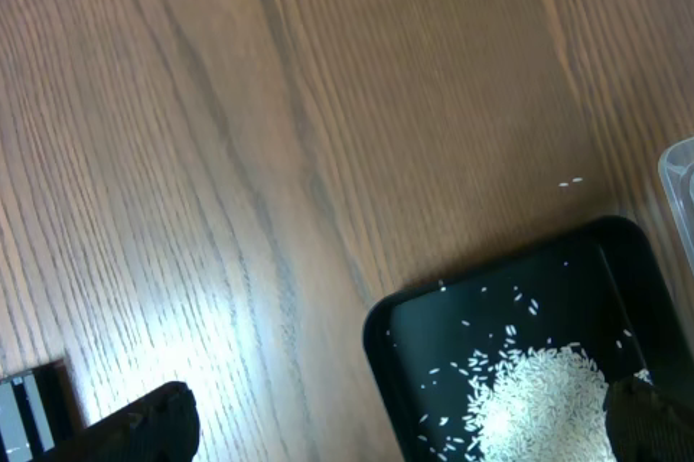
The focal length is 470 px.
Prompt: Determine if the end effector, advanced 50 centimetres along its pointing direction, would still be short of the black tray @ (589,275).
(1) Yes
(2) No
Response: (2)

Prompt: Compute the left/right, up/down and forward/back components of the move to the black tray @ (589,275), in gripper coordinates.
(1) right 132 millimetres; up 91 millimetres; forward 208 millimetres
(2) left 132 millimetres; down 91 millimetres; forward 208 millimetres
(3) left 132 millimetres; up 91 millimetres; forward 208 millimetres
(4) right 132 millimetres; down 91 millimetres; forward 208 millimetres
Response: (4)

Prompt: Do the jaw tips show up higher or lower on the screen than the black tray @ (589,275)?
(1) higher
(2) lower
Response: (2)

